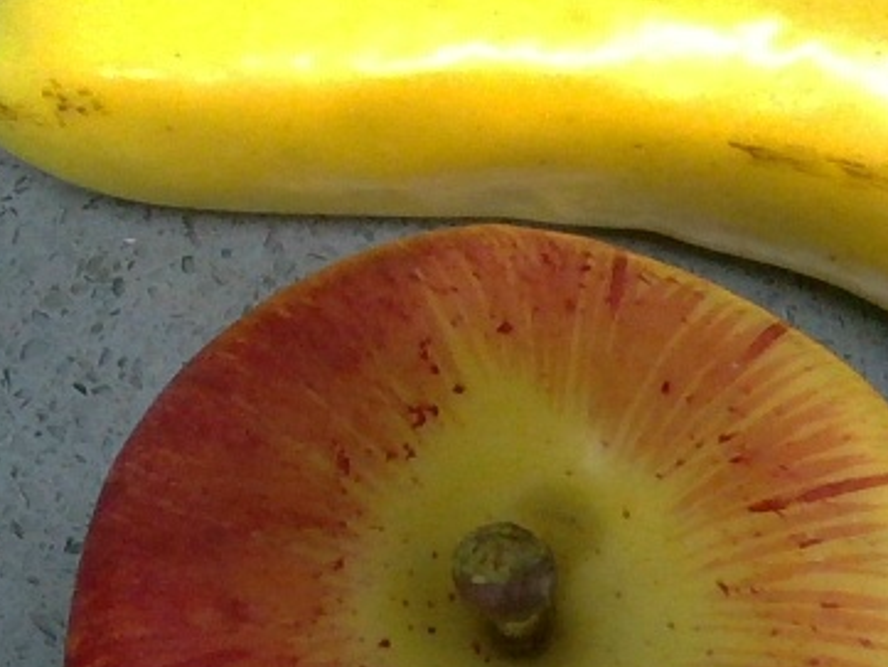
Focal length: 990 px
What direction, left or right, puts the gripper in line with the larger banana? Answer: right
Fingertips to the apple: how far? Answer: 3.6 cm
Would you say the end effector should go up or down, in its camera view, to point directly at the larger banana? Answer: up
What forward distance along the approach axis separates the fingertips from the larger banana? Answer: 3.7 cm
